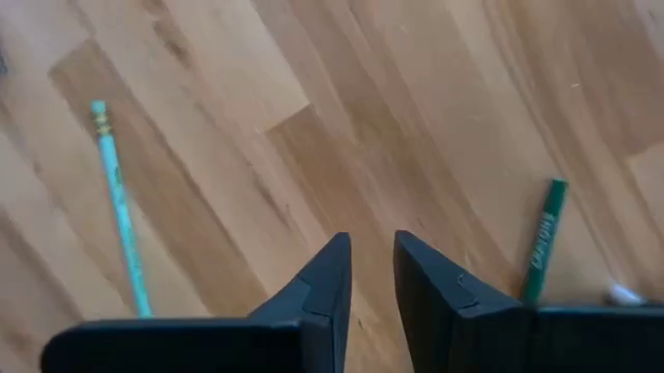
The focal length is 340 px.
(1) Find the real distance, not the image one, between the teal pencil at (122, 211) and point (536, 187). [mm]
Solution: The distance is about 254 mm.
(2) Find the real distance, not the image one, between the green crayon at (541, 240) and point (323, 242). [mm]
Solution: The distance is about 127 mm.
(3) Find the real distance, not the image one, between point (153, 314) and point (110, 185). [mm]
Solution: The distance is about 93 mm.
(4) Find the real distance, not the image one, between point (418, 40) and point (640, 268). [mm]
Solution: The distance is about 179 mm.
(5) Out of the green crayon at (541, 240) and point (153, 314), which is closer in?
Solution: Going with the green crayon at (541, 240).
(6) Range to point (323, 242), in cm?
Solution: Close to 20.7 cm.
